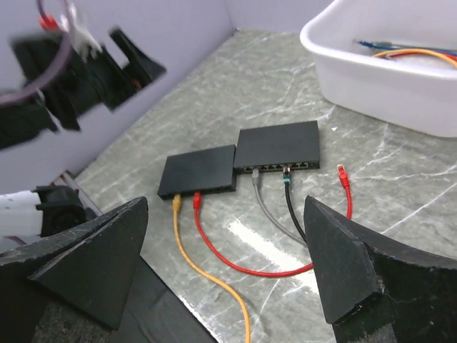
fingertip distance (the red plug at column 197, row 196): 391 millimeters.
